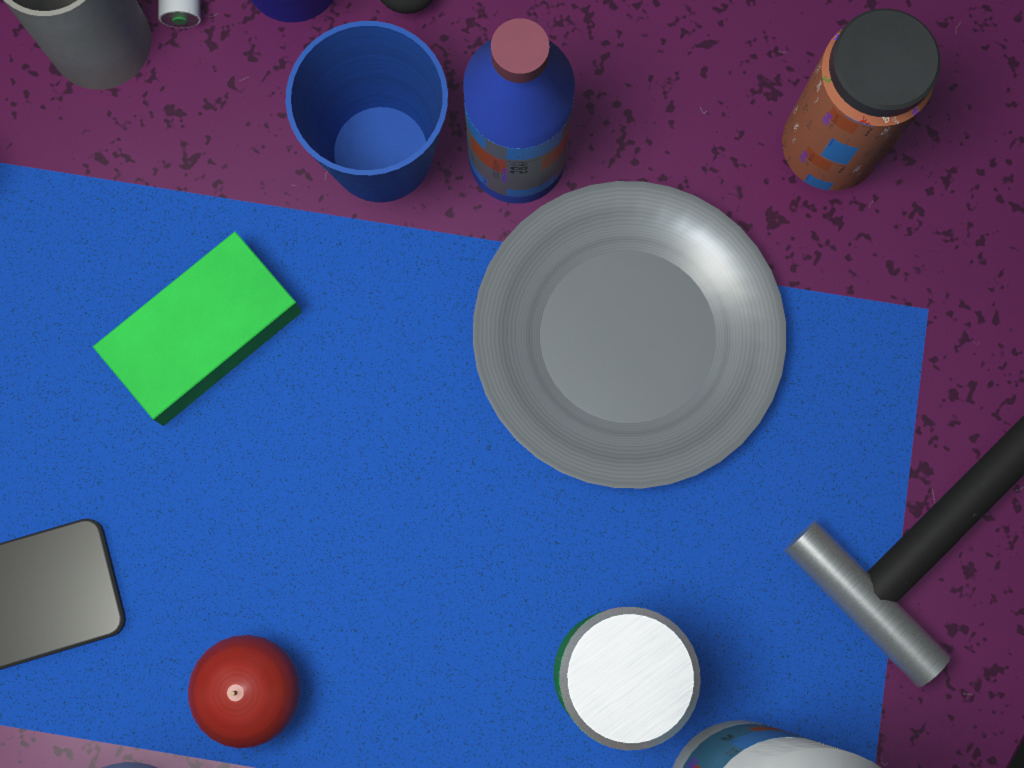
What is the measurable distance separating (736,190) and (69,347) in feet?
1.40

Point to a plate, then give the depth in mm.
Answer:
[629, 334], 917 mm

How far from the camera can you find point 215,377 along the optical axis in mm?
903

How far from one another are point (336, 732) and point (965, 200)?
0.51 m

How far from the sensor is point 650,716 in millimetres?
775

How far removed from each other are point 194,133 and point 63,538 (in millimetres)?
265

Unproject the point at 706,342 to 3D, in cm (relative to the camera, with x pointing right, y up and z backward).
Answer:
(12.0, 2.6, -91.7)

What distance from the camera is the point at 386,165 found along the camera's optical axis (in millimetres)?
935

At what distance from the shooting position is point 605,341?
36.08 inches

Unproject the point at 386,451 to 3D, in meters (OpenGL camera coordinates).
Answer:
(-0.076, -0.041, -0.908)

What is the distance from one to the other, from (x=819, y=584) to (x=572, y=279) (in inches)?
9.32

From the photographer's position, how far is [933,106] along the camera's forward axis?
947mm

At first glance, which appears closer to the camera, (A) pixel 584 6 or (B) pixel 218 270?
(B) pixel 218 270

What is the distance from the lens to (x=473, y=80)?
0.81 meters

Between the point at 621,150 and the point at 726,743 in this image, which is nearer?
the point at 726,743

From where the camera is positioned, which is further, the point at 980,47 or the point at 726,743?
the point at 980,47

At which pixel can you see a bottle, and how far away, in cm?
(518, 112), 79.8 cm

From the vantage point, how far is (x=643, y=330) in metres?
0.92

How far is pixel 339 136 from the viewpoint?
0.94 m
